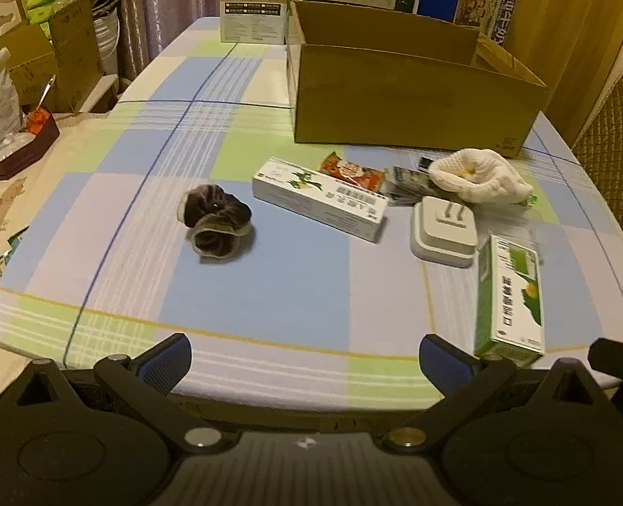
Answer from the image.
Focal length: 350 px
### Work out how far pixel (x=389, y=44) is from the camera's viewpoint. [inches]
around 19.7 in

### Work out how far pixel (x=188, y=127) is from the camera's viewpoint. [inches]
around 16.2 in

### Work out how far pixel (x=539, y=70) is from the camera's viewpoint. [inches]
around 30.4 in

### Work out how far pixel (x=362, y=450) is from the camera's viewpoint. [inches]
around 2.2 in

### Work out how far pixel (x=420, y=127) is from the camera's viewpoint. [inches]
around 15.8 in

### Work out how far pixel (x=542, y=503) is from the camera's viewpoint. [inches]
around 1.4 in

